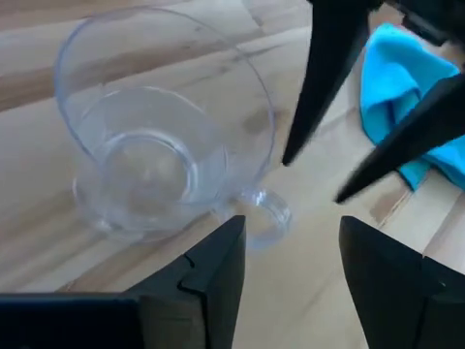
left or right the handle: left
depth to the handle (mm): 211
